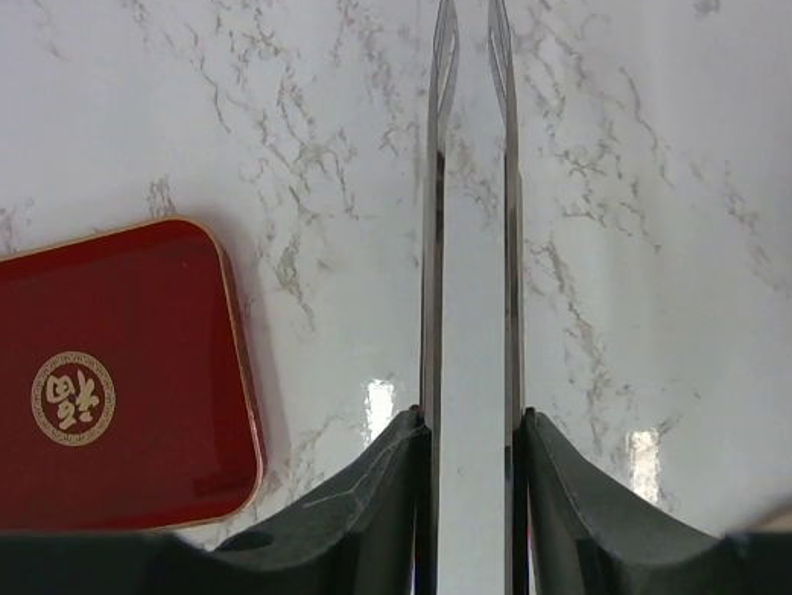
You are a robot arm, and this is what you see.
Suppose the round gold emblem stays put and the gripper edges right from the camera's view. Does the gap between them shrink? no
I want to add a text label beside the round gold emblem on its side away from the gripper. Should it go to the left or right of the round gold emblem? left
